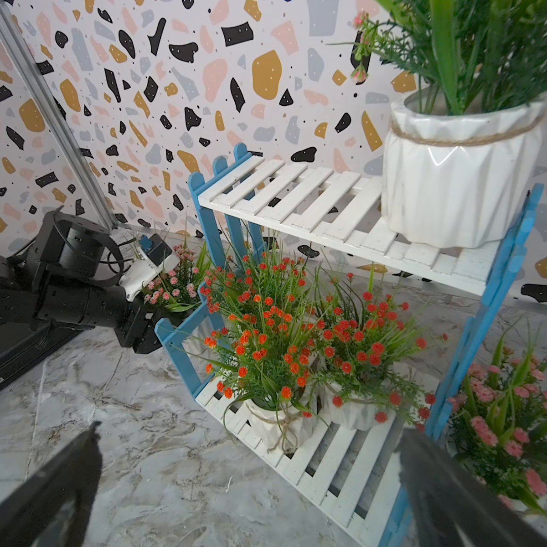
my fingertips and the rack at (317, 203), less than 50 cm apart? Yes
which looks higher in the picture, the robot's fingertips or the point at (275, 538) The robot's fingertips
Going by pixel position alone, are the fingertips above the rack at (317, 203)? No
